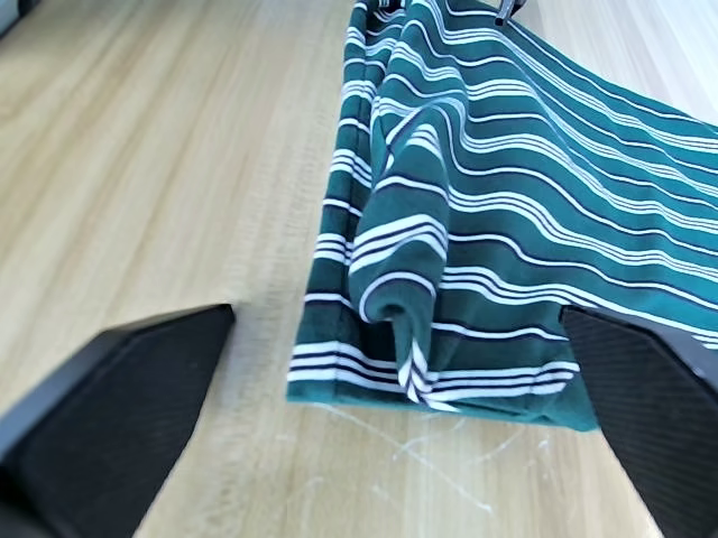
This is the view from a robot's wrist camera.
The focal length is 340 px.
Input: Where along the depth axis is the hem at (439, 386), counting from the camera in inches? Roughly is fine. Not visible? Then just say "none".
Output: about 4 inches
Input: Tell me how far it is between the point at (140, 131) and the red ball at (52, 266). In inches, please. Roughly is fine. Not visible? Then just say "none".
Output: none
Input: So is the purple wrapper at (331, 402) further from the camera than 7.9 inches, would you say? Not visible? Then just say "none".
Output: none
